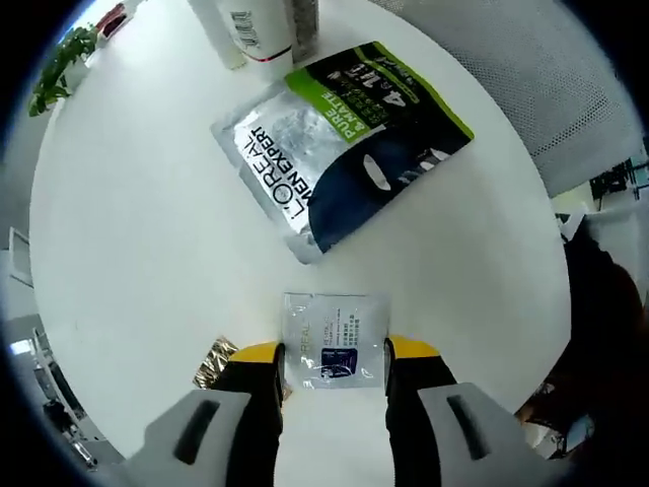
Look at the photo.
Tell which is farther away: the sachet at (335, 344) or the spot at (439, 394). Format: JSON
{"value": "sachet at (335, 344)"}
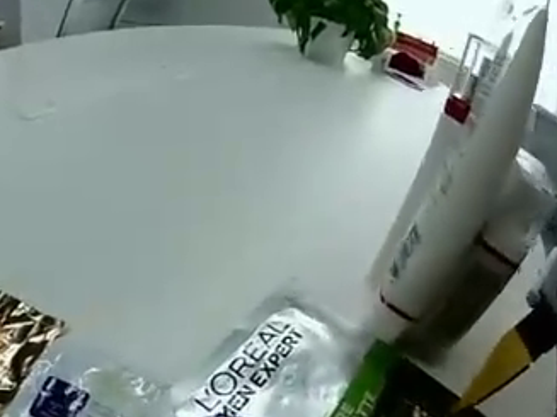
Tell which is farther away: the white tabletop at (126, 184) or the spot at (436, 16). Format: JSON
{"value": "spot at (436, 16)"}
